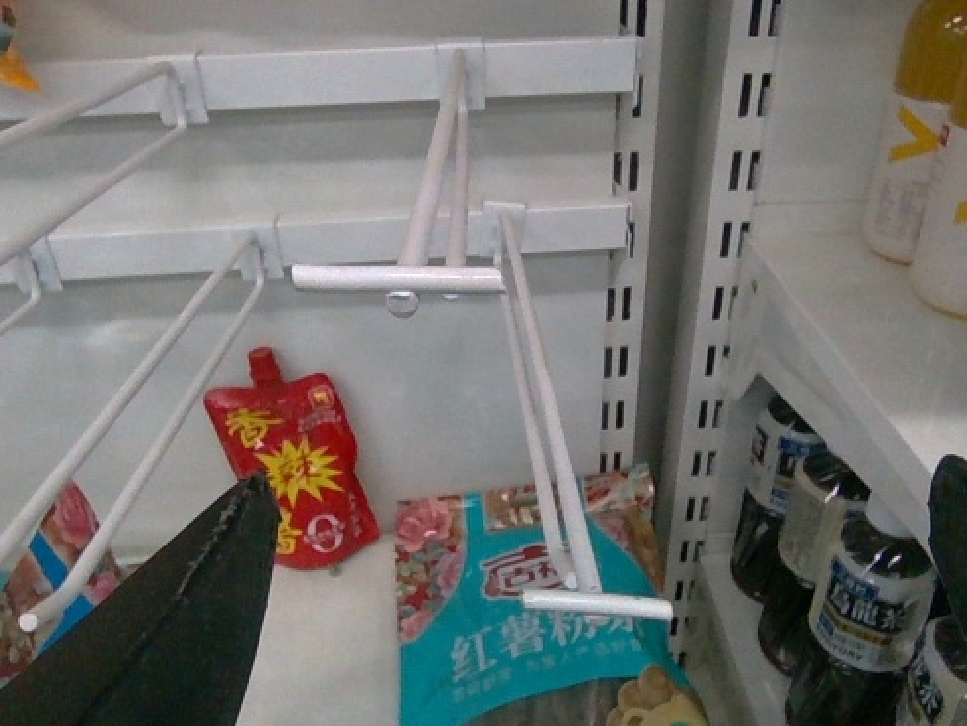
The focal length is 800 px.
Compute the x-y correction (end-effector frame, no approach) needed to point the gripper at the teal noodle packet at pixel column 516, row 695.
0.6 inches left and 13.5 inches down

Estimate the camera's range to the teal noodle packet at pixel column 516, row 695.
18.1 inches

